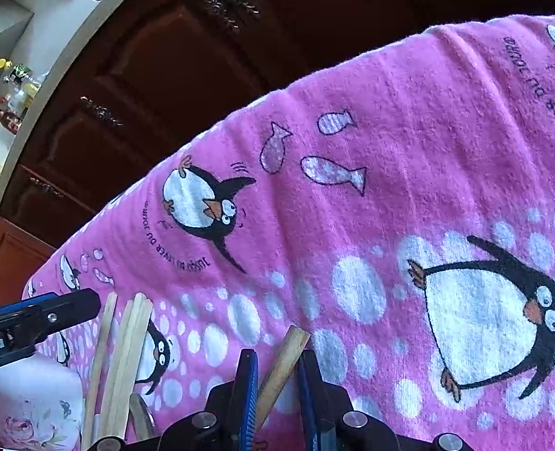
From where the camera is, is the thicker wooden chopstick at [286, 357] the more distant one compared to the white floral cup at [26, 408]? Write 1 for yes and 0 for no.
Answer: 0
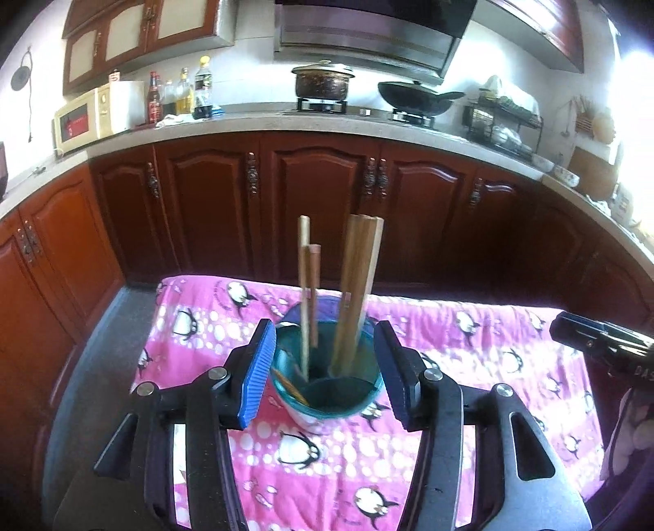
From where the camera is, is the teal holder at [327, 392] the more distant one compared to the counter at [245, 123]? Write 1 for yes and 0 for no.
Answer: 0
